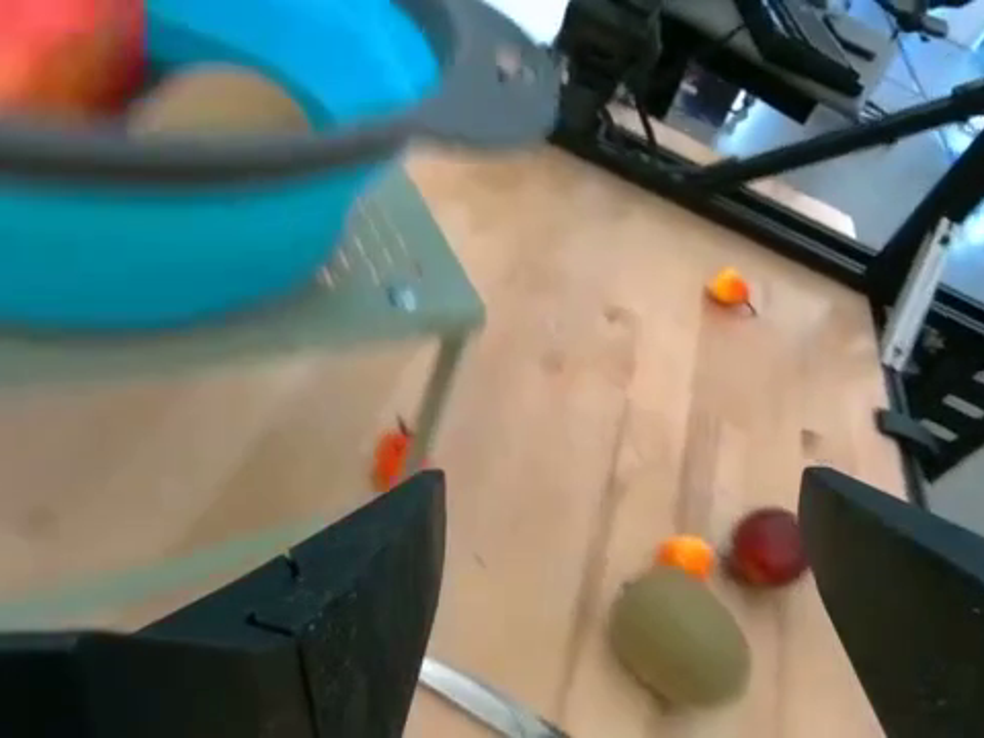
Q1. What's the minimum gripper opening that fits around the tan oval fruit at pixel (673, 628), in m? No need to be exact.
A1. 0.07 meters

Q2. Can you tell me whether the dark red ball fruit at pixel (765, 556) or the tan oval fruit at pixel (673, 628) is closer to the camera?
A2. the tan oval fruit

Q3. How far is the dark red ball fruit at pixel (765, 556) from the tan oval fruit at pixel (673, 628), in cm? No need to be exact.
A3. 9 centimeters

